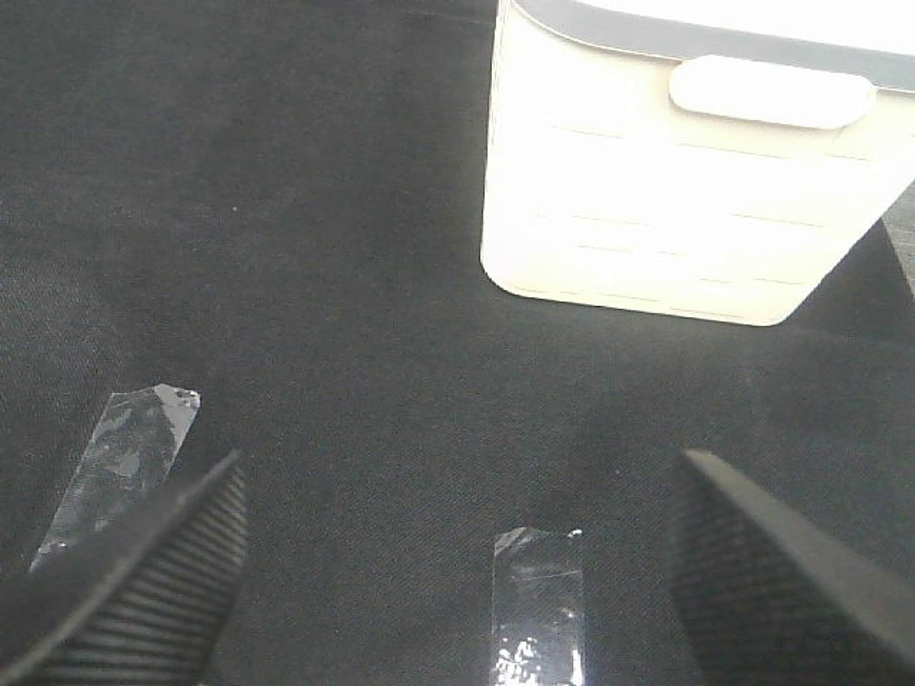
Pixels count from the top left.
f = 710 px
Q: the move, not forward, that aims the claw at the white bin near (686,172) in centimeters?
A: Right: 12.2 cm; up: 1.1 cm.
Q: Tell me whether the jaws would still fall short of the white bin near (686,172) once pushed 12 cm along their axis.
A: Yes.
